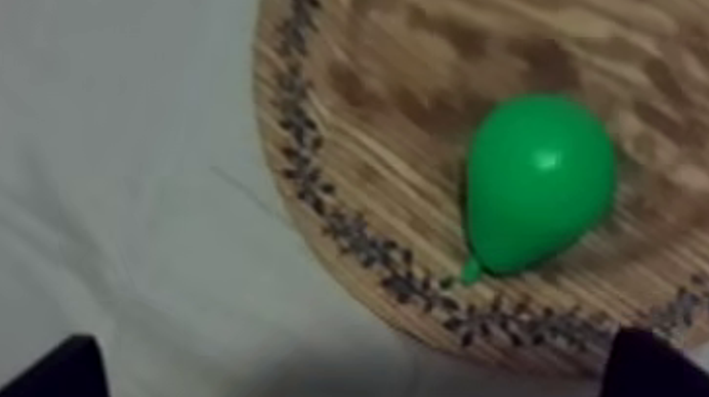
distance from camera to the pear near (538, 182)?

Its depth is about 33.2 cm.

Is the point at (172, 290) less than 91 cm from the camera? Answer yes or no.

yes

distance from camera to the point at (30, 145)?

Somewhere near 47.5 cm.

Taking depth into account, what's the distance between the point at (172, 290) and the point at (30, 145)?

Estimated: 14.6 cm.

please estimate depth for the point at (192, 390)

It's roughly 43.4 cm from the lens.

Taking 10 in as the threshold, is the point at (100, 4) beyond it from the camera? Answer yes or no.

yes

